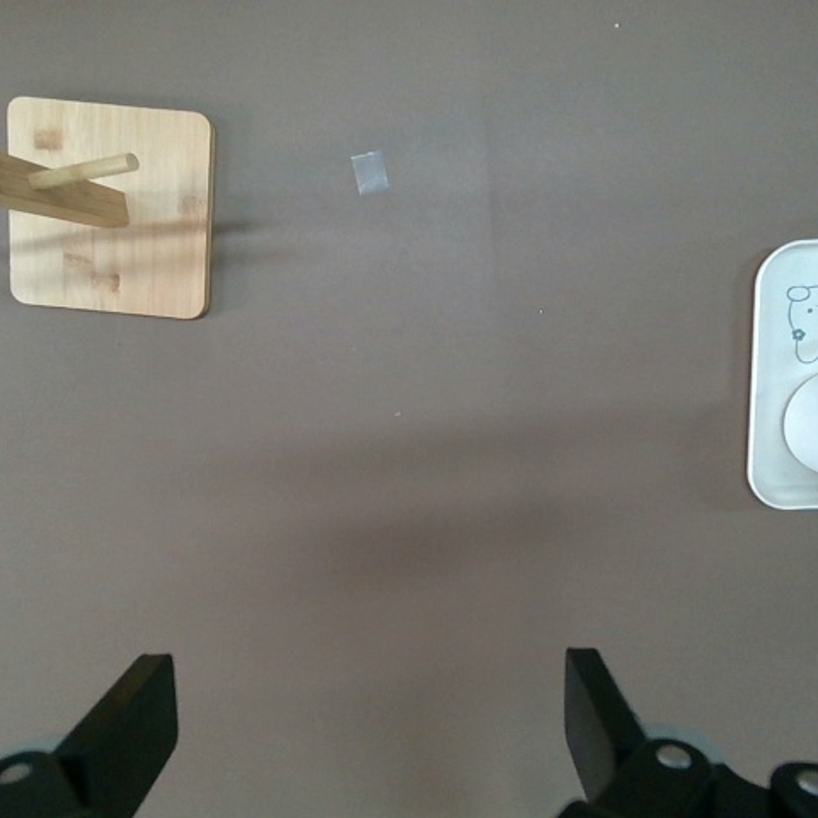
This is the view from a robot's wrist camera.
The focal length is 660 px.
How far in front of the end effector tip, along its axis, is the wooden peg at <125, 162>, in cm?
22.0 centimeters
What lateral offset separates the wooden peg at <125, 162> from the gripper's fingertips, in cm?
left by 15.3 centimeters
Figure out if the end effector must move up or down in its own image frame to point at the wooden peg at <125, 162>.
up
